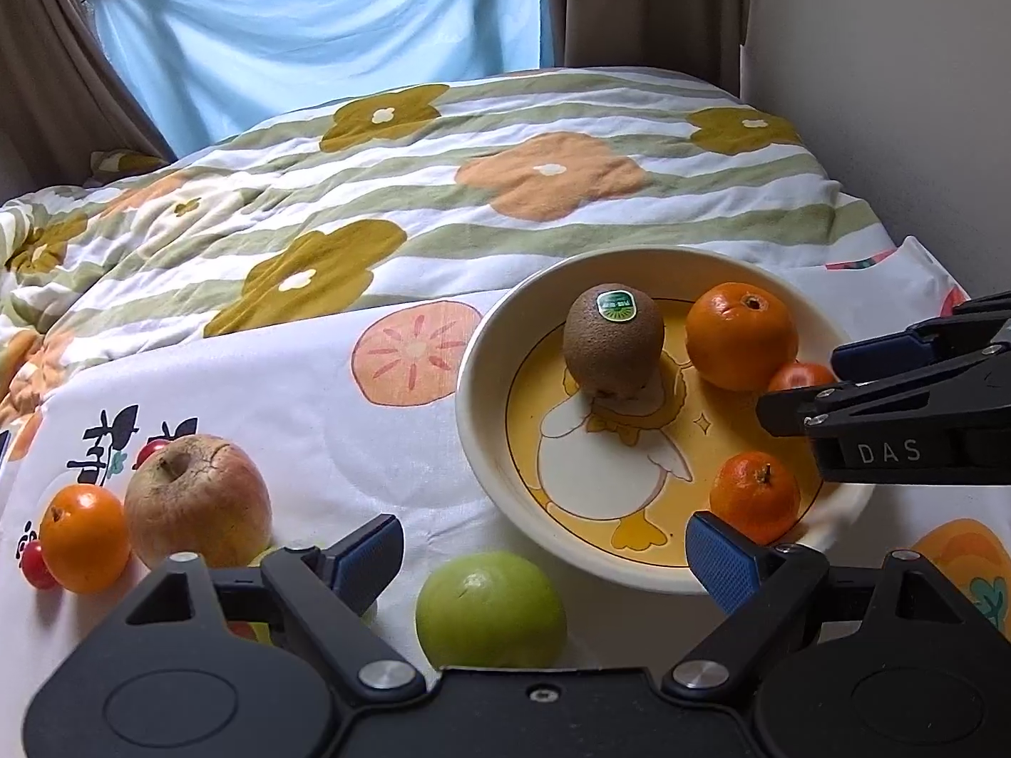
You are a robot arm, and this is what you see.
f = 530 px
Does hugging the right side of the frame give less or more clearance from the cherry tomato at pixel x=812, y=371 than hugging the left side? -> Less
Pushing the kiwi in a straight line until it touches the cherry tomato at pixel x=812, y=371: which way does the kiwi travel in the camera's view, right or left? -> Right
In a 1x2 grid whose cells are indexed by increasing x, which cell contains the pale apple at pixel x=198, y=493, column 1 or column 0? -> Column 0
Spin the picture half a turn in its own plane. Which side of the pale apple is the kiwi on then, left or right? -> Left
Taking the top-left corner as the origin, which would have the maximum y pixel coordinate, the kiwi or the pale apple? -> The pale apple
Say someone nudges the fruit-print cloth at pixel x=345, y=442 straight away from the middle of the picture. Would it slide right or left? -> Left
